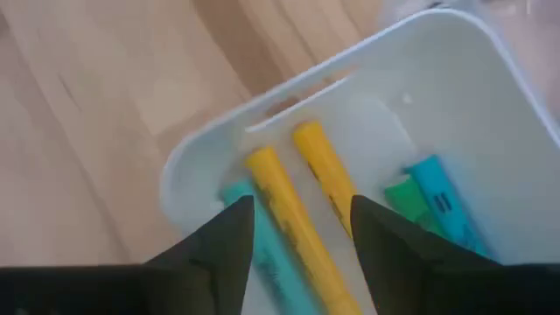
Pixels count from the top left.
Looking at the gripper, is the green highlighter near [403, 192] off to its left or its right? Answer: Right
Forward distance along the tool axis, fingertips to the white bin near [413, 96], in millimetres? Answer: About 67 mm
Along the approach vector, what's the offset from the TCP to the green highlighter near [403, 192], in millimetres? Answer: About 47 mm
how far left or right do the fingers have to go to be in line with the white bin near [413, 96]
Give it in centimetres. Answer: 6.6 cm right
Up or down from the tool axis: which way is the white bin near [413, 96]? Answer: Up
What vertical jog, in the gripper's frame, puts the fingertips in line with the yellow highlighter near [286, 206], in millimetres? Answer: 24 mm down
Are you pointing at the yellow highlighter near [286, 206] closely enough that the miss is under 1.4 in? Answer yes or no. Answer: Yes
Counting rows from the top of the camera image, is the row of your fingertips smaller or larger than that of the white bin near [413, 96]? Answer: Larger
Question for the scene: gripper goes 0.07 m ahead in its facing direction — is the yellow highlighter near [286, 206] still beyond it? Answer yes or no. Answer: No
